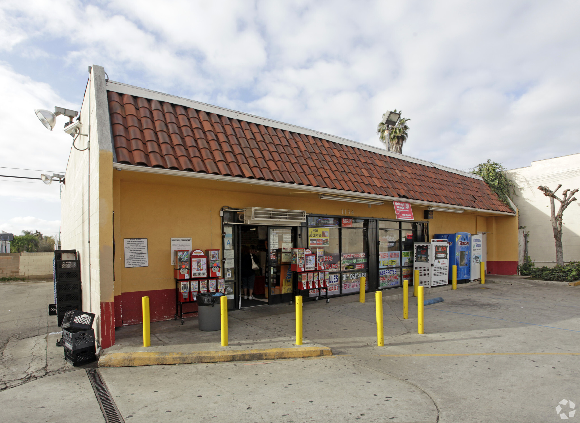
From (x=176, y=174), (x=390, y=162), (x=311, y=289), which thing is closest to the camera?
(x=176, y=174)

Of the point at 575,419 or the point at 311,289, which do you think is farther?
the point at 311,289

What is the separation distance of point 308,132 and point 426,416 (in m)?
8.64

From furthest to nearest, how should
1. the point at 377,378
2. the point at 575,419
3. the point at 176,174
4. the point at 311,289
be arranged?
the point at 311,289 > the point at 176,174 > the point at 377,378 > the point at 575,419

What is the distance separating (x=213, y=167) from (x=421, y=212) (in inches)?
378

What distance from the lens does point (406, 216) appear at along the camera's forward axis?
38.2ft

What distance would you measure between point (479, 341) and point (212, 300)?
17.3 feet

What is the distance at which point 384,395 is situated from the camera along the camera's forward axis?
4328 millimetres

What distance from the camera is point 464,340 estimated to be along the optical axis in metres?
6.80

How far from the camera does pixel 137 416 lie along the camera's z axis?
3.88 meters

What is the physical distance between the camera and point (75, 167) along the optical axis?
1170 centimetres

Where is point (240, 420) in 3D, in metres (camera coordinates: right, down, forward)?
(-0.54, 2.25, 3.76)

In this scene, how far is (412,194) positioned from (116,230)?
8.94 meters

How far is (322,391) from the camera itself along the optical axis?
4.48 m

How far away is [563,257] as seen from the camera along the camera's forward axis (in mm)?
17281

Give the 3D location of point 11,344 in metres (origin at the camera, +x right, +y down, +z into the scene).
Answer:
(-5.78, 2.77, 7.25)

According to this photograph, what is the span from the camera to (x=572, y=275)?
14.7 m

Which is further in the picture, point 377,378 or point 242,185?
point 242,185

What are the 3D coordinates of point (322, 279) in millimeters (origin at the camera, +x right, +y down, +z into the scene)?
(954, 1969, 10094)

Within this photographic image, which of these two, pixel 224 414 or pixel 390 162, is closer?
pixel 224 414

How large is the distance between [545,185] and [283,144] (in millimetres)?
15501

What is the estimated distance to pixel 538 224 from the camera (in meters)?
18.2

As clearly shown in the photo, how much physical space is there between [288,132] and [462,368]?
7453mm
